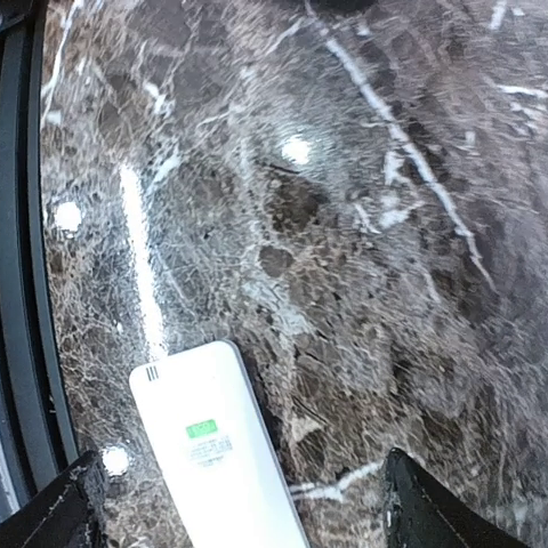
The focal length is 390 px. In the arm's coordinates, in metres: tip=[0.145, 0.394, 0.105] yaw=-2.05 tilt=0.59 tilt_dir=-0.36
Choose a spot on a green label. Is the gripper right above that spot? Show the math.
Green label: pixel (202, 428)
Spot straight below the gripper: (258, 411)
Gap right in the picture: about -0.026 m
Gap up in the picture: about -0.009 m
Picture right, in the arm's axes = (cos(yaw), sin(yaw)) = (cos(-2.05), sin(-2.05)) = (-0.461, -0.887)
Picture up, in the arm's axes = (-sin(yaw), cos(yaw)) = (0.887, -0.461)
Move = gap right * picture right + gap up * picture up = -0.026 * (-0.461, -0.887) + (-0.009) * (0.887, -0.461) = (0.004, 0.027) m
New position = tip + move = (0.145, 0.394) + (0.004, 0.027) = (0.149, 0.421) m
Distance to move = sqrt(0.004^2 + 0.027^2) = 0.027 m
Lined up (within 0.02 m)? 0.027 >= 0.02, so no
